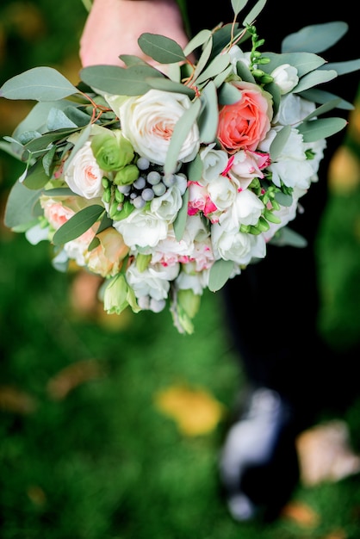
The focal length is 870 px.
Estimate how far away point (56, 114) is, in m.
0.80
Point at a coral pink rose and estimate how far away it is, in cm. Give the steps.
Position in the image: (245, 119)
Opposite edges: (230, 152), (259, 88)
Size in the image = sqrt((259 - 230)^2 + (152 - 88)^2) = 70 px
True size ≈ 6.4 cm
Depth = focal length * true size / size in the image = 870 * 6.4 / 70 = 79.5 cm
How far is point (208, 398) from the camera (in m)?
1.38
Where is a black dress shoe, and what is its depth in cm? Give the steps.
Position in the image: (259, 458)
Opposite edges: (251, 518), (270, 389)
Size in the image = sqrt((270 - 251)^2 + (518 - 389)^2) = 130 px
True size ≈ 18.8 cm
Depth = focal length * true size / size in the image = 870 * 18.8 / 130 = 125.8 cm
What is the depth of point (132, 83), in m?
0.78
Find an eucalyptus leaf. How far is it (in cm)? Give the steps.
Position in the image: (120, 78)
Opposite edges: (81, 77), (163, 76)
Size in the image = sqrt((163 - 81)^2 + (77 - 76)^2) = 82 px
True size ≈ 7.3 cm
Depth = focal length * true size / size in the image = 870 * 7.3 / 82 = 77.5 cm
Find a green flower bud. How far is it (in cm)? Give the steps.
Position in the image: (112, 151)
Opposite edges: (91, 139), (131, 161)
Size in the image = sqrt((131 - 91)^2 + (161 - 139)^2) = 46 px
True size ≈ 4.0 cm
Depth = focal length * true size / size in the image = 870 * 4.0 / 46 = 75.7 cm
